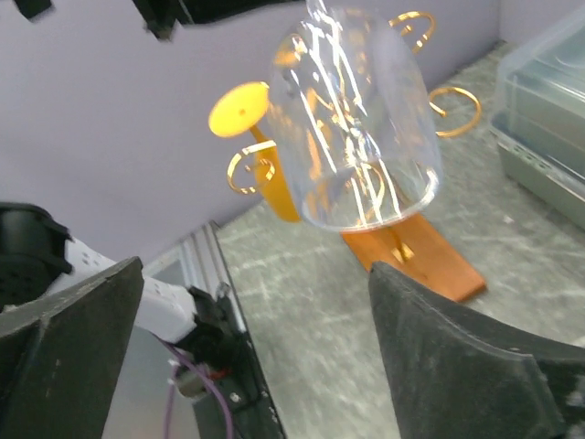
Depth check: which is nearer the camera, the spot at pixel (423,366) or the spot at pixel (126,75)? -> the spot at pixel (423,366)
Please estimate how far the spot at pixel (423,366) lies from the spot at pixel (132,92). Write numbers in words. -> sixty-five centimetres
Am I right that the spot at pixel (79,293) is closer to the camera than the spot at pixel (329,275), or not? (yes/no) -> yes
Is the camera more than 100 centimetres away from the spot at pixel (433,48)? (yes/no) -> no
For this image, determine the depth of the spot at pixel (132,92). Write numbers in words. -> sixty-three centimetres
